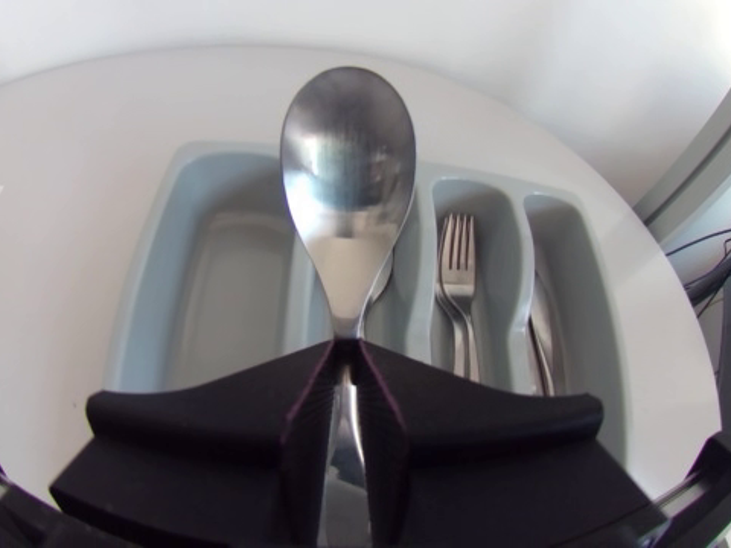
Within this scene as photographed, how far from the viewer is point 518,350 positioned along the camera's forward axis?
0.192 m

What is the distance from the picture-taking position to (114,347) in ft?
0.413

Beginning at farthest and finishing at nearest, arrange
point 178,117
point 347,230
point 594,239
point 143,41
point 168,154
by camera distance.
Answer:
point 143,41, point 178,117, point 168,154, point 594,239, point 347,230

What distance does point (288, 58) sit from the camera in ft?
1.152

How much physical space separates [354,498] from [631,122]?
68.9cm

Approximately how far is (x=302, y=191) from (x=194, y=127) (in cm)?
25.4

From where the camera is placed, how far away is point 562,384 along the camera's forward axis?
204 millimetres

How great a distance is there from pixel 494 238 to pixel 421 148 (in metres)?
0.128

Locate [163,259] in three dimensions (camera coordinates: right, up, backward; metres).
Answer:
(-0.110, 0.007, -0.166)

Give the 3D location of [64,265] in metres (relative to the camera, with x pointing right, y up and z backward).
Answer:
(-0.225, 0.003, -0.188)

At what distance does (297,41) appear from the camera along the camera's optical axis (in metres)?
0.375

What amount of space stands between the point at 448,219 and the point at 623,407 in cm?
17.2

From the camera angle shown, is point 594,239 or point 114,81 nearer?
point 594,239

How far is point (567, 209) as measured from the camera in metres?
0.219

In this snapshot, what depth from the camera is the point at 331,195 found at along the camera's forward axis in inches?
3.67

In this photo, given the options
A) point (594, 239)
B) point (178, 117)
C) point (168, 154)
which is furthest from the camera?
point (178, 117)

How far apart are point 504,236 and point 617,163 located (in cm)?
57.0

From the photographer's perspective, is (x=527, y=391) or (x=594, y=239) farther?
(x=594, y=239)

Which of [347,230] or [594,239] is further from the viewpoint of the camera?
[594,239]

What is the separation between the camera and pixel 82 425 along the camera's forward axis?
0.144 m

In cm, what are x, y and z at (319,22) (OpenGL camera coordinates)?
(-5.6, 31.9, -35.2)

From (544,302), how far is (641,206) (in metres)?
0.281

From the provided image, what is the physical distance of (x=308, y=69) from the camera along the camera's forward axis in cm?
34.3
